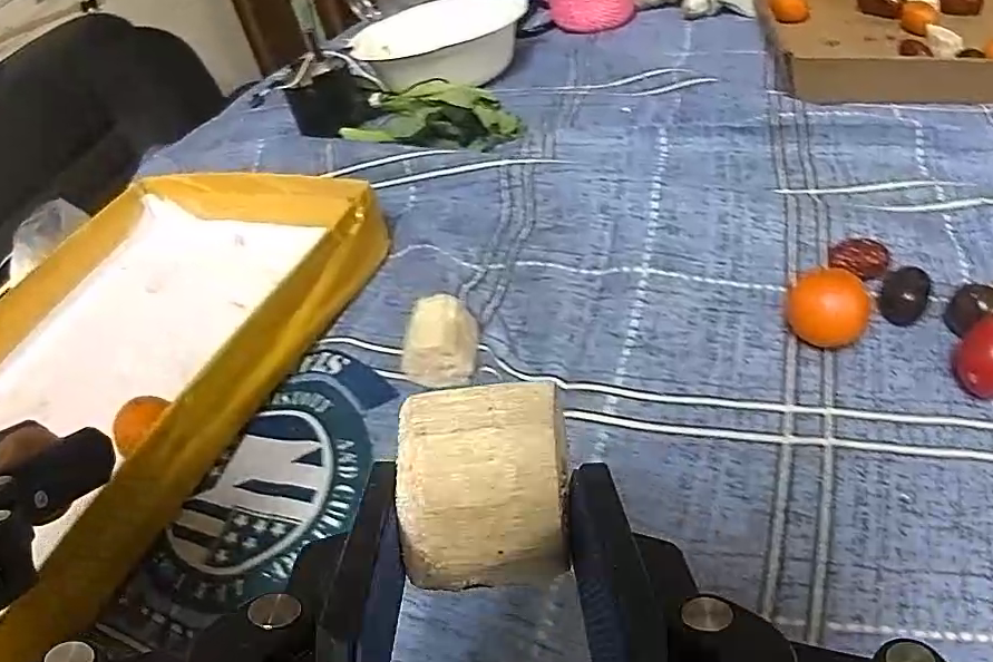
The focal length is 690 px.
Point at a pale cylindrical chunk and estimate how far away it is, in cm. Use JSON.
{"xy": [482, 484], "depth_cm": 10.4}
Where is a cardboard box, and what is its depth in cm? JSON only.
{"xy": [945, 68], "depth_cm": 34.7}
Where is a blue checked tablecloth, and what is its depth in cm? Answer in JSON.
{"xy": [875, 564], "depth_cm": 17.8}
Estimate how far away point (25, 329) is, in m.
0.389
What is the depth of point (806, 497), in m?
0.205
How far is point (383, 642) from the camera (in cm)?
8.3
